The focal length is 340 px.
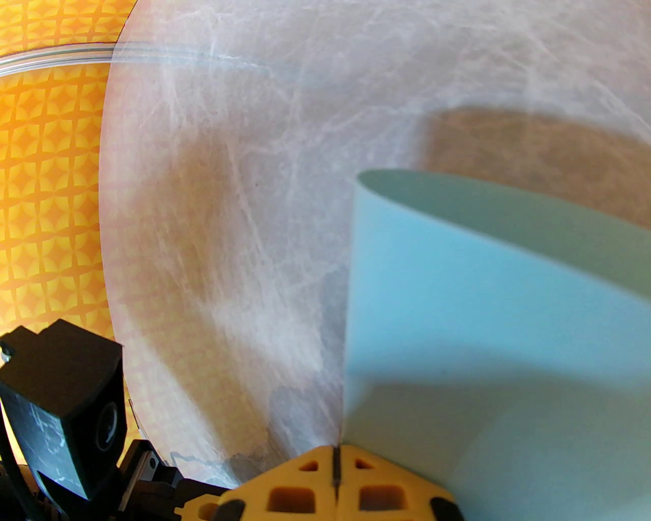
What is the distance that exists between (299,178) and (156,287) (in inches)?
6.46

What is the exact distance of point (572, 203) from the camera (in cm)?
4.2

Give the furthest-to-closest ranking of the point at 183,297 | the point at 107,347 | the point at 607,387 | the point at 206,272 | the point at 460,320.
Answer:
the point at 183,297 → the point at 206,272 → the point at 107,347 → the point at 460,320 → the point at 607,387

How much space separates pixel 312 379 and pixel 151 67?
24.0 centimetres

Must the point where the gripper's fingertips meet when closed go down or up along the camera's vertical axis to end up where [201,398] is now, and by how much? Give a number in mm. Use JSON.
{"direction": "down", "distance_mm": 21}

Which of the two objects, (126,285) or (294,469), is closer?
(294,469)

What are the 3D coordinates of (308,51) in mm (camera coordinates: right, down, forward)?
(-5, -61, 76)

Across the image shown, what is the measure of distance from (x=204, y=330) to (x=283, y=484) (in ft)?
0.33

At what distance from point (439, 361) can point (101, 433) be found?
98 mm

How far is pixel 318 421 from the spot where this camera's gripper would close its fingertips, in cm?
1.1

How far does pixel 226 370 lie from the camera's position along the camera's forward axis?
0.465 ft

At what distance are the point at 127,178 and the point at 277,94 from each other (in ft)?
0.75

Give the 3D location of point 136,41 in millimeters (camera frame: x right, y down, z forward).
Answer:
(-198, -244, 235)

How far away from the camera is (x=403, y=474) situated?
71 millimetres

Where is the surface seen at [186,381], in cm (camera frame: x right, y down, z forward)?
(-9.0, 6.5, 19.5)

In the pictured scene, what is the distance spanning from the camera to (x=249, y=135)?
0.10 m

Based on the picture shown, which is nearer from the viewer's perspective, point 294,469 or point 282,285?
point 294,469

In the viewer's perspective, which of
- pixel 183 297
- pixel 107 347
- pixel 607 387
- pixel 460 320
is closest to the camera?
pixel 607 387

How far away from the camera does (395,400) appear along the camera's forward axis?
0.244ft

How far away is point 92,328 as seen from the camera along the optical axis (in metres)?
0.53

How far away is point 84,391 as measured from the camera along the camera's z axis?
2.69 inches

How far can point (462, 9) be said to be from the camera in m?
0.04

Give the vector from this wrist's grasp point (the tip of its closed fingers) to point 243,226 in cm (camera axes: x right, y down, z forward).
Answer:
(-3.0, -6.6, 2.0)

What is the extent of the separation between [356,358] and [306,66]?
0.08 m

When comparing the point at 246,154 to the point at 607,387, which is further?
the point at 246,154

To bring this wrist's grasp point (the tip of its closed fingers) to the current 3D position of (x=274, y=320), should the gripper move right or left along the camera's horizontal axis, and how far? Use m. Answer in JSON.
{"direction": "left", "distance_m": 0.019}

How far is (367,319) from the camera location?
0.252ft
